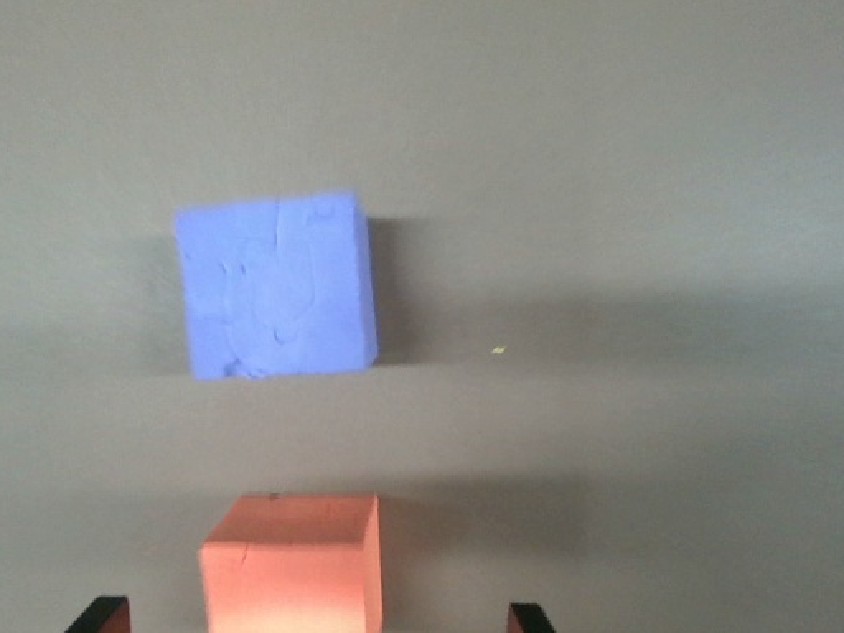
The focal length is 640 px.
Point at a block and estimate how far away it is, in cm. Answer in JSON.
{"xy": [276, 269], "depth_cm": 21.6}
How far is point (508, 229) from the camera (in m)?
0.262
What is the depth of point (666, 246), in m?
0.257
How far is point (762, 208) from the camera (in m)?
0.251
